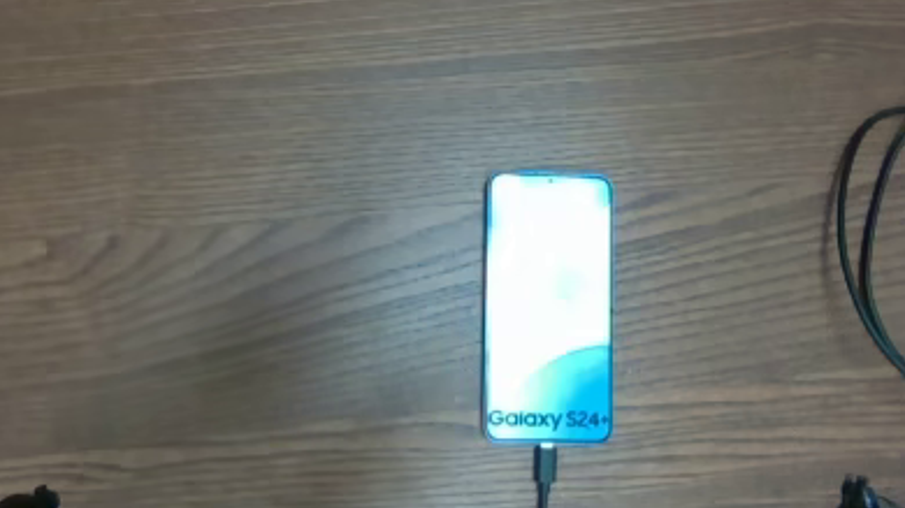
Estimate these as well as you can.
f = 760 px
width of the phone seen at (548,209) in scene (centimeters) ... 7.4
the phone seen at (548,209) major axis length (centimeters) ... 15.8
